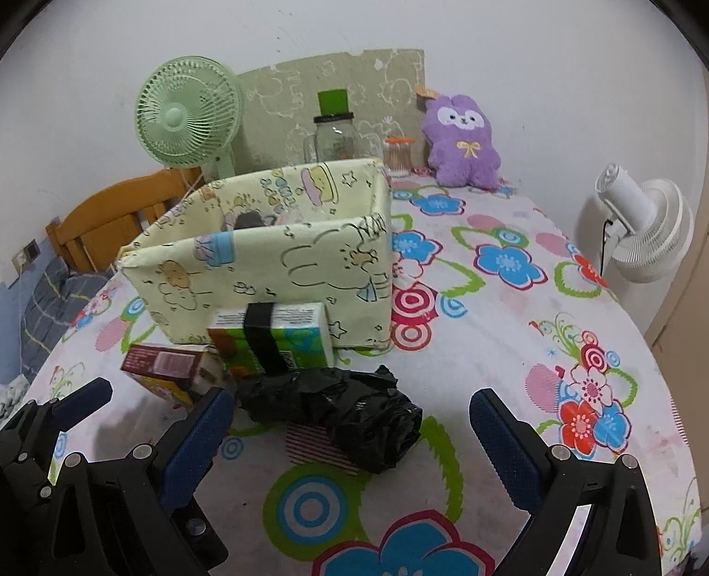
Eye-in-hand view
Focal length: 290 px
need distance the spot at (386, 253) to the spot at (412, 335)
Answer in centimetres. around 8.0 centimetres
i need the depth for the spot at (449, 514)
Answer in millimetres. around 104 millimetres
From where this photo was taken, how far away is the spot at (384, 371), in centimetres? around 15.2 centimetres
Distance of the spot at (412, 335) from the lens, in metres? around 0.207 metres
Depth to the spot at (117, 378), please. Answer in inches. around 7.6 inches
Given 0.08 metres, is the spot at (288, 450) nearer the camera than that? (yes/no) no
